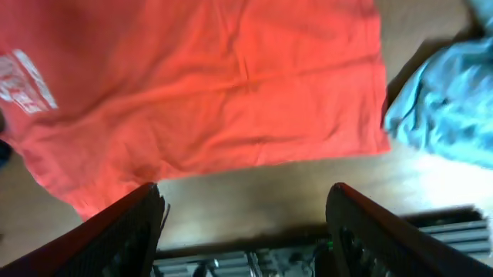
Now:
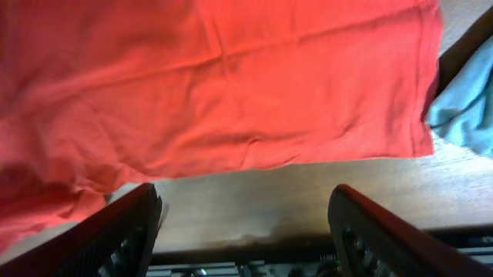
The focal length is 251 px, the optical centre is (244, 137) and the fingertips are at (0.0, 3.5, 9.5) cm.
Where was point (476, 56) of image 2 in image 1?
[407, 83]
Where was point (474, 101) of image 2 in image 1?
[409, 112]
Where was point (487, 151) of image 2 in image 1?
[423, 146]
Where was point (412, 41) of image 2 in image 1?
[368, 75]
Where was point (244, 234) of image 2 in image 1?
[253, 226]
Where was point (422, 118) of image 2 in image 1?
[381, 126]
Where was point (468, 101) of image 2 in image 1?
[406, 111]
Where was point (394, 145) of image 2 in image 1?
[364, 145]
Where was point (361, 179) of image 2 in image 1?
[344, 173]
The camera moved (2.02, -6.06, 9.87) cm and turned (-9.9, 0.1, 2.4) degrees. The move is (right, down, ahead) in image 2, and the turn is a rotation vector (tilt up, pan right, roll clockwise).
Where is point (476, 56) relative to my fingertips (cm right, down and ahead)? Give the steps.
Same point in image 1: (407, 83)
Lens distortion: small
Corrected for the turn = (407, 83) rotated by (9.9, -0.1, -2.4) degrees = (412, 28)
Disparity in x = 412 - 476 = -64 px
Pixels from centre = 412 - 244 = 168 px
Depth = (focal length * move right - pixels from centre * move ahead) / disparity = (251 * 2.02 - 168 * 9.87) / (-64) = (507.02 - 1658.16) / (-64) = -1151.14 / (-64) = 18.0 cm
Right of the camera ~ 16.9 cm
Down from the camera ~ -5.9 cm
From the fingertips = (right, down, depth) - fingertips = (16.9, -5.9, 18.0) - (0.0, 3.5, 9.5) = (16.9, -9.4, 8.5) cm
Between the fingers? no
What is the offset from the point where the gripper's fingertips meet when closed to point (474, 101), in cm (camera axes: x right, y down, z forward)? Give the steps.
Same point in image 1: (409, 112)
Lens distortion: small
Corrected for the turn = (409, 112) rotated by (9.9, -0.1, -2.4) degrees = (412, 60)
Disparity in x = 412 - 474 = -62 px
Pixels from centre = 412 - 244 = 168 px
Depth = (focal length * move right - pixels from centre * move ahead) / disparity = (251 * 2.02 - 168 * 9.87) / (-62) = (507.02 - 1658.16) / (-62) = -1151.14 / (-62) = 18.6 cm
Right of the camera ~ 17.3 cm
Down from the camera ~ -2.7 cm
From the fingertips = (right, down, depth) - fingertips = (17.3, -2.7, 18.6) - (0.0, 3.5, 9.5) = (17.3, -6.2, 9.1) cm
Between the fingers? no
